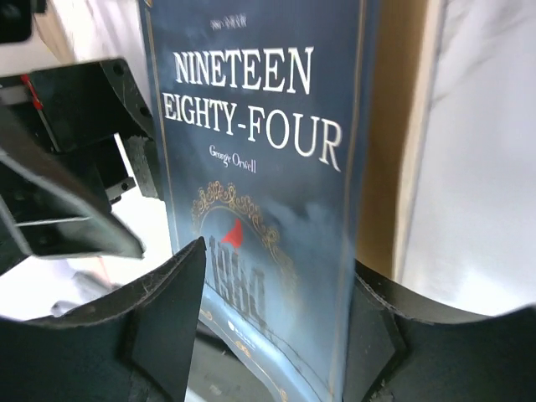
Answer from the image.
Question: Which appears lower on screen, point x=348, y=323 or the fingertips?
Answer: point x=348, y=323

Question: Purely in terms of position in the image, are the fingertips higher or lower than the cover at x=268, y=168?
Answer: lower

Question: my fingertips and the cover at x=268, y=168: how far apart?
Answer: 2 in

